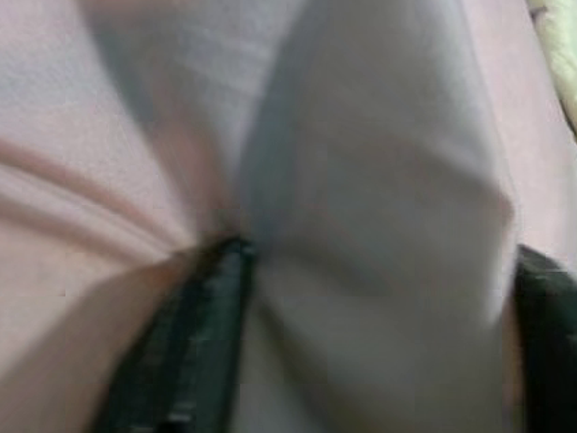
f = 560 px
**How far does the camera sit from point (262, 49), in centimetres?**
9.5 centimetres.

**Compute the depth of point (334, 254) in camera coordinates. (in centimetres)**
9.9 centimetres.

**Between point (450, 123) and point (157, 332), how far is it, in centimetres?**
5.5 centimetres.

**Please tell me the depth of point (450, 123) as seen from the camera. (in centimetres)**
8.6 centimetres.

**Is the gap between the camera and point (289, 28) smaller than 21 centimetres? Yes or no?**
Yes.

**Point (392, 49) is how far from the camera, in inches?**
3.5 inches.

